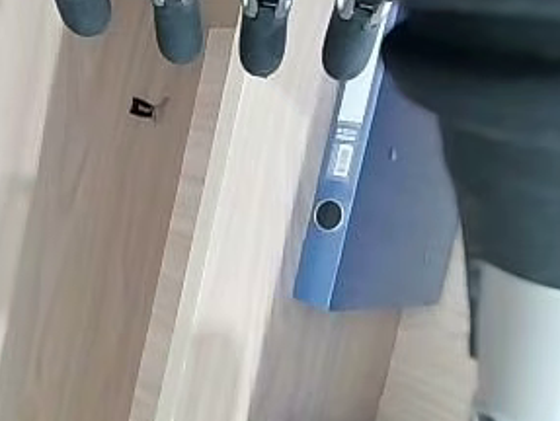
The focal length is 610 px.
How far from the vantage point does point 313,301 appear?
49.1cm

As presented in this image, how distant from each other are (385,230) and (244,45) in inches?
14.73

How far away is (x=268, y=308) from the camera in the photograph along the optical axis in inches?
18.62

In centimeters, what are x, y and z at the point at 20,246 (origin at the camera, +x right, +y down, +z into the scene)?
(-30.1, 4.2, 68.1)

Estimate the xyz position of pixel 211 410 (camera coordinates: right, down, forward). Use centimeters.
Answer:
(-5.0, 14.7, 44.4)

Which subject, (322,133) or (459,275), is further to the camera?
(459,275)

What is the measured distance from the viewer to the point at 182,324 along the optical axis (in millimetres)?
412

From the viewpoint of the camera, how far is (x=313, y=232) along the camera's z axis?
49.3 centimetres

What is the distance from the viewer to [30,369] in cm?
72.6

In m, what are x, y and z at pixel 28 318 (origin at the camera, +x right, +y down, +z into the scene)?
(-0.303, 0.130, 0.708)

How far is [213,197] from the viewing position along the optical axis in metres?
0.405

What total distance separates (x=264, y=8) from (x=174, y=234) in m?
0.712

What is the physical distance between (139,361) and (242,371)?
0.458m

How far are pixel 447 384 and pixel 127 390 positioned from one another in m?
0.458

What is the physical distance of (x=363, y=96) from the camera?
476mm

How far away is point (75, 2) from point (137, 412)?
81.8 centimetres

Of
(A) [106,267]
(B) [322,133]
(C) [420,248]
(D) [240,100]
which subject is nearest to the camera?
(D) [240,100]

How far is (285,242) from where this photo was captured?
474mm

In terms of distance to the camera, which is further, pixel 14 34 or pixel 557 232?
pixel 14 34

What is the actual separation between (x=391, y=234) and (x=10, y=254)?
16.81 inches

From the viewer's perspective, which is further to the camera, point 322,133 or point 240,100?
point 322,133

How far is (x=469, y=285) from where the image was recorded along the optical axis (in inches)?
3.14

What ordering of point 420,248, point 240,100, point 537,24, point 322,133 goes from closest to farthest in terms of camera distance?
point 537,24
point 240,100
point 322,133
point 420,248
